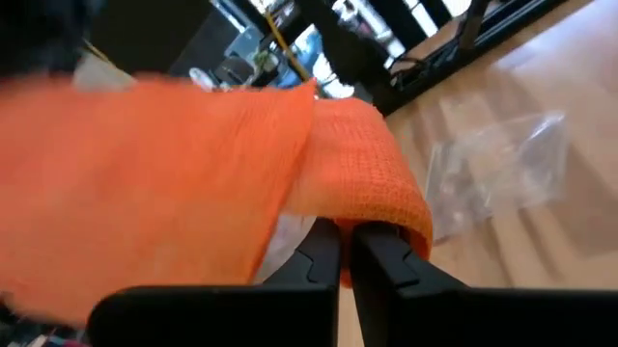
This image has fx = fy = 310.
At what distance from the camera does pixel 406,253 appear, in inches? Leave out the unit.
3
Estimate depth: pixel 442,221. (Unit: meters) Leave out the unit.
0.36
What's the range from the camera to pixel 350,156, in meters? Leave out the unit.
0.11
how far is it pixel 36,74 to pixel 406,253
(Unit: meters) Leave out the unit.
0.20
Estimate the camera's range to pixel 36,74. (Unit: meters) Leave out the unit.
0.16
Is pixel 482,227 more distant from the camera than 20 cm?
yes
